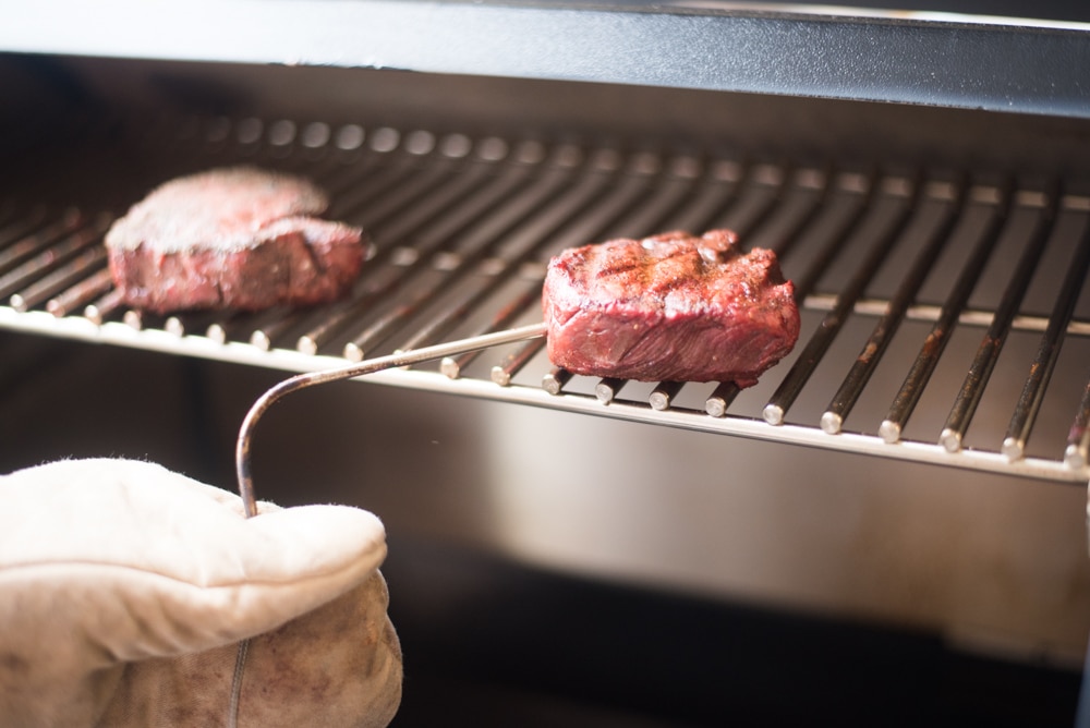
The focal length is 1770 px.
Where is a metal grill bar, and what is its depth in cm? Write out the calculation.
Pixel: (997, 330)
Edges: (947, 450), (1056, 191)
Size in the image = sqrt((1056 - 947)**2 + (450 - 191)**2) = 281 px
Physical size ~ 11.6 cm
Depth = focal length * physical size / size in the image = 1770 * 11.6 / 281 = 73.1 cm
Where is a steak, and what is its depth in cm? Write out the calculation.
Pixel: (232, 243)
Edges: (106, 245), (361, 241)
Size in the image = sqrt((361 - 106)**2 + (245 - 241)**2) = 255 px
Physical size ~ 11.8 cm
Depth = focal length * physical size / size in the image = 1770 * 11.8 / 255 = 81.9 cm
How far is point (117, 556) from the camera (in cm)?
63.6
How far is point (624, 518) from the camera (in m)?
0.878
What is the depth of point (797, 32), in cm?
66.2
